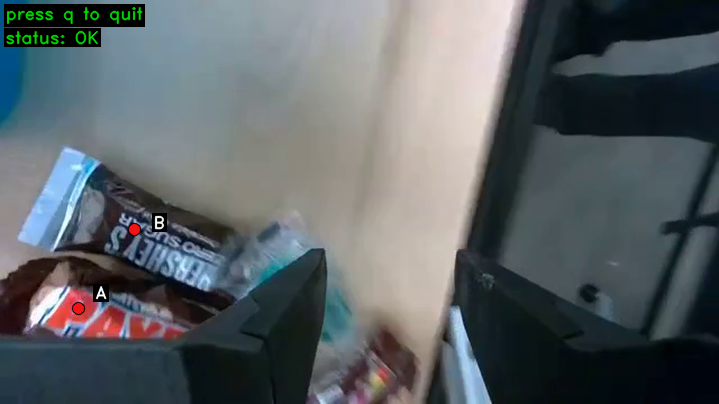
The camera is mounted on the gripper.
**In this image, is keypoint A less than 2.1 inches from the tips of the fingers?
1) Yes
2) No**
2

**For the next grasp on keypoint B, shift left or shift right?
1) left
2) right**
1

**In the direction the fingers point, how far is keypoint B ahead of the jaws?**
0.3 inches.

